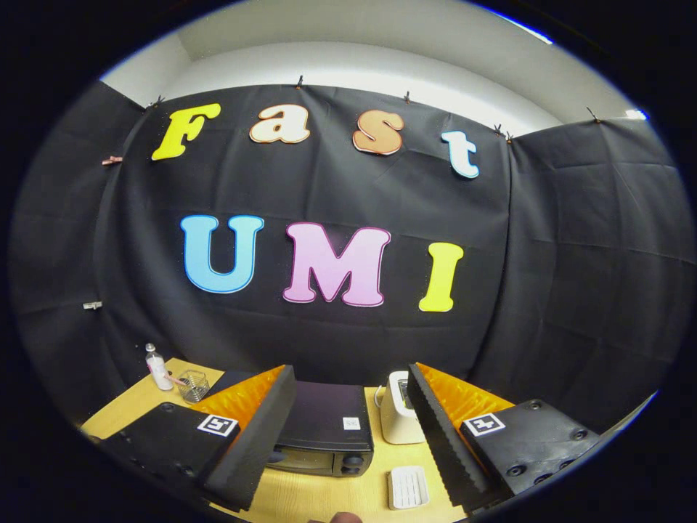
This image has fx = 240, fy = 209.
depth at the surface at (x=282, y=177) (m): 0.805
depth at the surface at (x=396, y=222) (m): 0.891
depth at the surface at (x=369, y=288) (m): 0.874
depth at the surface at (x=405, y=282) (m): 0.899
